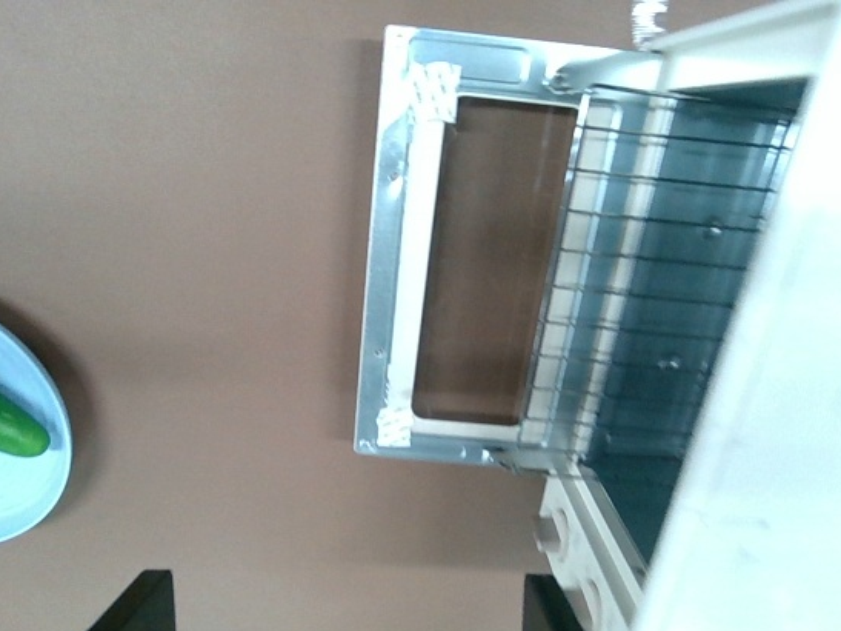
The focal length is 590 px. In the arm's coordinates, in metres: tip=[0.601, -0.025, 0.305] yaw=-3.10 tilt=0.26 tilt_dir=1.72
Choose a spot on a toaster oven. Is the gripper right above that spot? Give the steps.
Toaster oven: at (624, 300)
Spot straight below the gripper: (372, 298)
Gap right in the picture: about 0.172 m
Gap up in the picture: about -0.003 m
Picture right, in the arm's axes = (cos(yaw), sin(yaw)) = (cos(-3.10), sin(-3.10)) = (-0.999, -0.042)
Picture up, in the arm's axes = (-sin(yaw), cos(yaw)) = (0.042, -0.999)
Move = gap right * picture right + gap up * picture up = 0.172 * (-0.999, -0.042) + (-0.003) * (0.042, -0.999) = (-0.172, -0.004) m
Target = tip + move = (0.601, -0.025) + (-0.172, -0.004) = (0.429, -0.029) m
Length of the move = sqrt((-0.172)^2 + (-0.004)^2) = 0.172 m
Lined up (within 0.02 m)? 0.172 >= 0.02, so no
